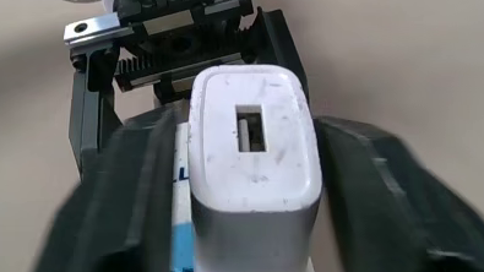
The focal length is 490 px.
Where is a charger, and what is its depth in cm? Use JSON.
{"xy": [254, 178], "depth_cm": 8.5}
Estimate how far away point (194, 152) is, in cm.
9.0
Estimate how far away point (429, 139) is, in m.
0.184
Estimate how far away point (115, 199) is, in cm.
6.9
